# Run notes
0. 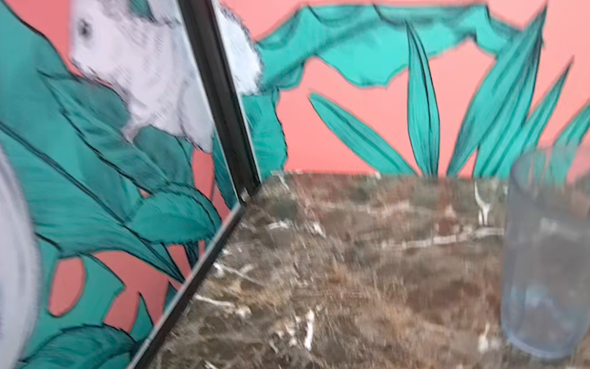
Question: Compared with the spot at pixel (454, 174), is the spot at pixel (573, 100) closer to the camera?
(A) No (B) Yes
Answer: B

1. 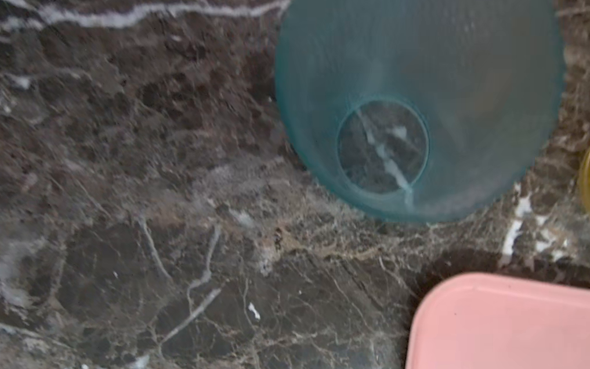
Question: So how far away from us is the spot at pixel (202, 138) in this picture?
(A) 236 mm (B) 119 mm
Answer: A

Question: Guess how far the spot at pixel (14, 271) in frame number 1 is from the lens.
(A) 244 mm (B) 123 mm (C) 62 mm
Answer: A

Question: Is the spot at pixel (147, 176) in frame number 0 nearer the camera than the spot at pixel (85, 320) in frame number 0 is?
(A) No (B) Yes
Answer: A

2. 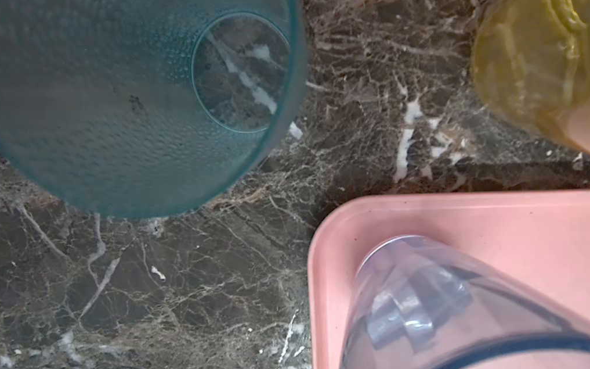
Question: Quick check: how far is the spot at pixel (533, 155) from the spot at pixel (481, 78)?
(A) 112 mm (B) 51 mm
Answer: B

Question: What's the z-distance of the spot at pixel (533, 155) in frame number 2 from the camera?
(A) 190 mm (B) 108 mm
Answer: A

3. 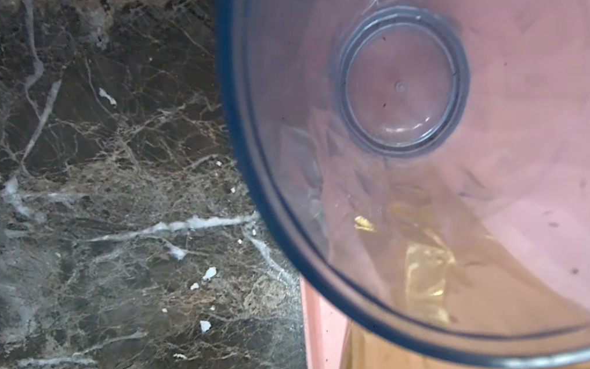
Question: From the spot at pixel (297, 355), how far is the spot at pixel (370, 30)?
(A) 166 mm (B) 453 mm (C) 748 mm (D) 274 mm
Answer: A

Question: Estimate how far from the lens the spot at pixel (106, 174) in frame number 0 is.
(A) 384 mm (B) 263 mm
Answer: A

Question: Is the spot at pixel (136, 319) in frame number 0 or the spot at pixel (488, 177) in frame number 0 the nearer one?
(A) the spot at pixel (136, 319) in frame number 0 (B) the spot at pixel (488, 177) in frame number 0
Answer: A

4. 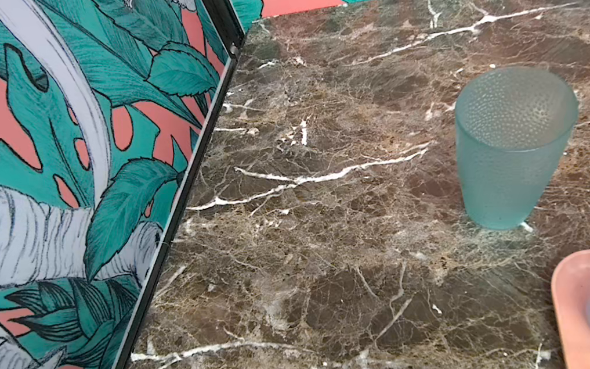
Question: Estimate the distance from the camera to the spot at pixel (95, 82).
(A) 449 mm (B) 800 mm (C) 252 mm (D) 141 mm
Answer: A

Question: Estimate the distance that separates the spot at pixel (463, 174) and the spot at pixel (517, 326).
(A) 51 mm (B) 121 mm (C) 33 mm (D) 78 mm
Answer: B

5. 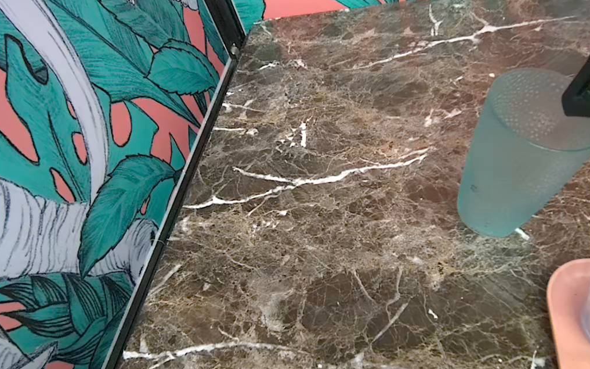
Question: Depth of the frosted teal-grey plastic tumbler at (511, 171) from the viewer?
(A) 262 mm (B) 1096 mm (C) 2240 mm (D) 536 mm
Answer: A

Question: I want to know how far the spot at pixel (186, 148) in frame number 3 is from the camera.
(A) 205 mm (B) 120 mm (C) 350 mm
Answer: A

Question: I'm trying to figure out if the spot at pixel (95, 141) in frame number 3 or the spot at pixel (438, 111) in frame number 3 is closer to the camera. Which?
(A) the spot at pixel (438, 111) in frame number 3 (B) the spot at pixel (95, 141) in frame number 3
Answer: A

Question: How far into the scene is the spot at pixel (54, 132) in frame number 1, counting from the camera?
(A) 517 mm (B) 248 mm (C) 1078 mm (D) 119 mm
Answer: B

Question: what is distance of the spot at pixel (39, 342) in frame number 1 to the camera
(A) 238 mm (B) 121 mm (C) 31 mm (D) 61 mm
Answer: A

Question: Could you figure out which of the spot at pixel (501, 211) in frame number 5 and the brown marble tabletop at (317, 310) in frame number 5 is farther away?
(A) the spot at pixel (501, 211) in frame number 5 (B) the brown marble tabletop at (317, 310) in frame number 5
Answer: B

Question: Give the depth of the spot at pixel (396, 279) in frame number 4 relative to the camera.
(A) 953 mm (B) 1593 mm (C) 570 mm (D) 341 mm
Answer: D

